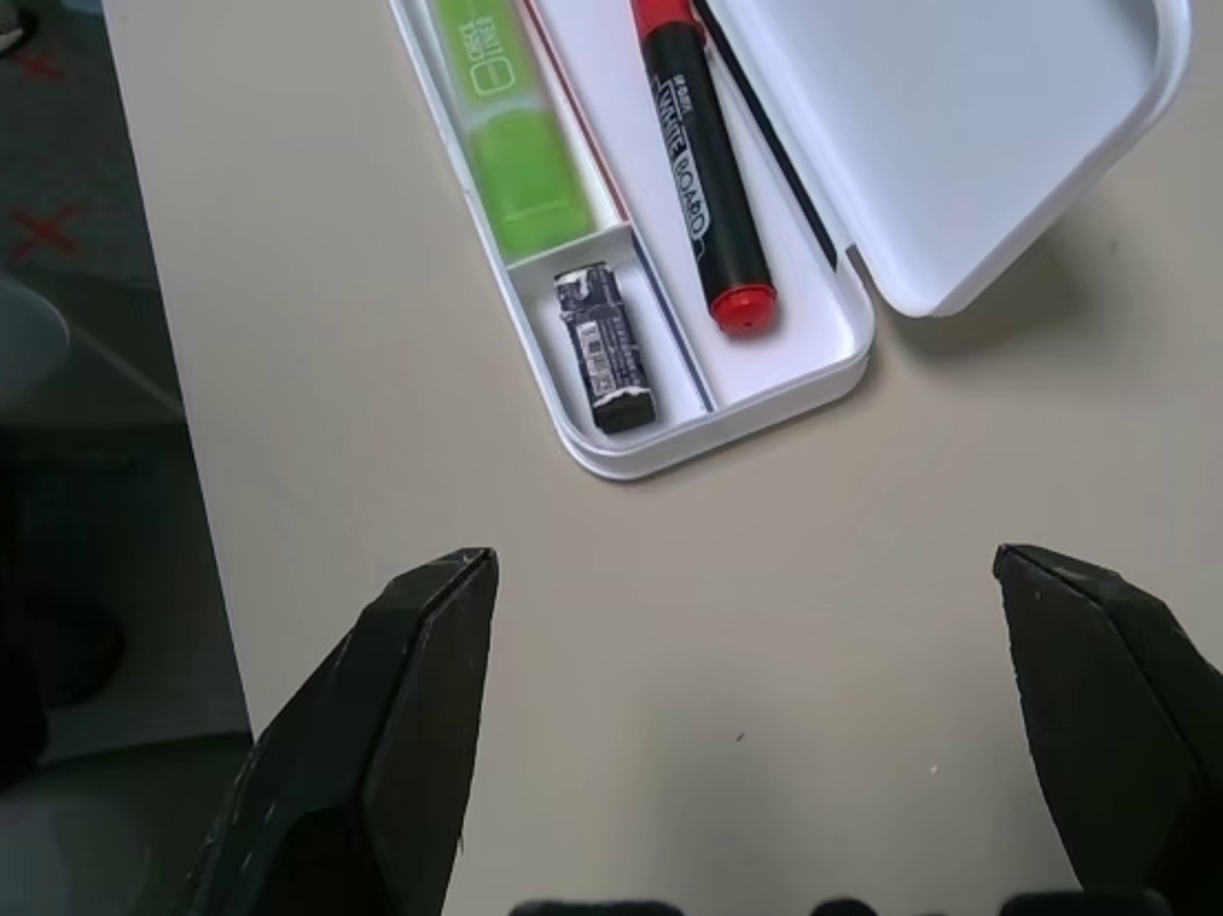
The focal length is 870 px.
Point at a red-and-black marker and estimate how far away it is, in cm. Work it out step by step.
Pixel: (729, 252)
Edge pixels: (673, 172), (733, 156)
Size in pixels = √((733 - 673)² + (172 - 156)²) = 62 px
Real size ≈ 1.7 cm
Distance = focal length × real size / size in pixels = 870 × 1.7 / 62 = 23.9 cm
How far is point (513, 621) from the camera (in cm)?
22.5
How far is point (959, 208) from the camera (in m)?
0.202
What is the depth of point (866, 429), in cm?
23.3
